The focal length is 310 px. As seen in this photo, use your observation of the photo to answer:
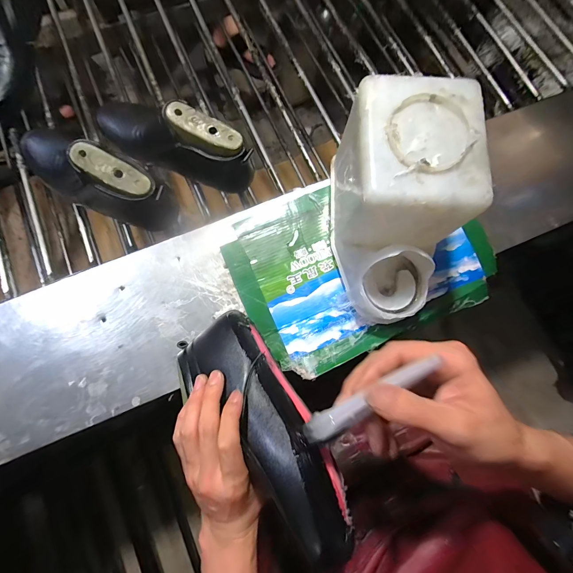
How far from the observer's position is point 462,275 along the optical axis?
17.94 inches

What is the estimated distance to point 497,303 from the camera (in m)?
1.229

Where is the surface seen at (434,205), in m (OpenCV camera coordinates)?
(0.143, -0.079, 0.297)

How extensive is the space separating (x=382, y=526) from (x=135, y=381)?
0.363m

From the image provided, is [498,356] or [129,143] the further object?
[498,356]

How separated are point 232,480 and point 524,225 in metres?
1.355

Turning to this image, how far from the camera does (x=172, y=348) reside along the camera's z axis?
0.431 metres

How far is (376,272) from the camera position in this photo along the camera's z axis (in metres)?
0.419

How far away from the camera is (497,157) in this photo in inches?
43.13

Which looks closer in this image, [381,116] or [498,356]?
[381,116]

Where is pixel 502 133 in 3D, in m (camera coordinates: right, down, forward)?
(0.706, -0.499, 1.000)

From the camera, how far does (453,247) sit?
45.9cm

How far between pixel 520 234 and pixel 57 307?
147.5 centimetres

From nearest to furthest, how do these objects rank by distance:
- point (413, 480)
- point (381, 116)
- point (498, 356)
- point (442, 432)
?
1. point (442, 432)
2. point (381, 116)
3. point (413, 480)
4. point (498, 356)

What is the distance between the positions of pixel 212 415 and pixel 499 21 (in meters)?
1.089

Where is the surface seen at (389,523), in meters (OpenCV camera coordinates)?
(0.124, 0.286, 0.370)

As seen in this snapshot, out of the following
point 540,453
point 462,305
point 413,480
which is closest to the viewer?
point 540,453

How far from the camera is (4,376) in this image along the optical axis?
1.355 ft

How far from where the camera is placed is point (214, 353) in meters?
0.352

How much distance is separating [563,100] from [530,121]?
5.52 inches

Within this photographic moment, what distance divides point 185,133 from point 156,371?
0.330m

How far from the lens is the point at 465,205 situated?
0.977 feet

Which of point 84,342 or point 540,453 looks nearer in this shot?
point 540,453
